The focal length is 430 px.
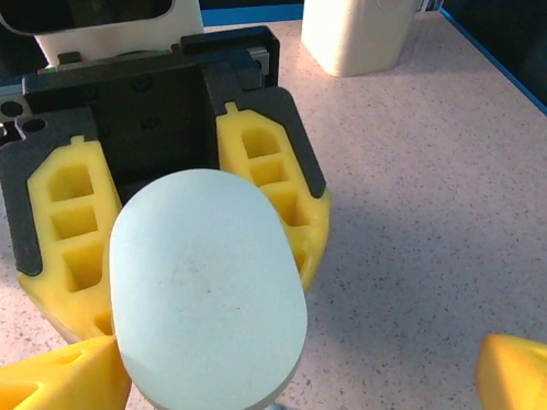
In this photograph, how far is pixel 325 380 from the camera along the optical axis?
1.102 feet

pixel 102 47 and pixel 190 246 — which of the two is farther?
pixel 102 47

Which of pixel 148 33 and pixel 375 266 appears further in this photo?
pixel 375 266

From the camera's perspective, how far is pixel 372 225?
43.4 cm

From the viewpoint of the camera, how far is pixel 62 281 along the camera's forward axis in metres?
0.10

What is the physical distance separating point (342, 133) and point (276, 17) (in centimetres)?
28.3

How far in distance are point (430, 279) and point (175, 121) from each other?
32.1cm

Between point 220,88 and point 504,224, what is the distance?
0.41 m

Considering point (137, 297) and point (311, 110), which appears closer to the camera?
point (137, 297)

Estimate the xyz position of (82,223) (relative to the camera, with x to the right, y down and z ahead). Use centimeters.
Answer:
(-5.0, 0.5, 11.6)

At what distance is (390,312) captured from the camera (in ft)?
1.23

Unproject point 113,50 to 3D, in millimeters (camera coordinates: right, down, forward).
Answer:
(-53, -51, 144)

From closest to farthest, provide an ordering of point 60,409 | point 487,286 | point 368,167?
point 60,409 < point 487,286 < point 368,167

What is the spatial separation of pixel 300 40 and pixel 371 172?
0.27 m

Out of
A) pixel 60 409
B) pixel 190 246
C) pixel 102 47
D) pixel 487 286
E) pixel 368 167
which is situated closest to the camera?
pixel 60 409

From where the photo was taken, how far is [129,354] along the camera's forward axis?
85 millimetres

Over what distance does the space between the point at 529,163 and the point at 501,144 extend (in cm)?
4.1

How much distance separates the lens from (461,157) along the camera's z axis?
50.9cm

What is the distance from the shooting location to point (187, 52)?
0.486 ft

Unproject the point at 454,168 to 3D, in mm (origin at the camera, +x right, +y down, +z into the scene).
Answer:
(213, -43, 495)

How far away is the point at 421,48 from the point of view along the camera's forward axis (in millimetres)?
659

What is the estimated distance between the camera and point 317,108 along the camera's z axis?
545 mm

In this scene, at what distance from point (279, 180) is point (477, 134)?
49.1 centimetres
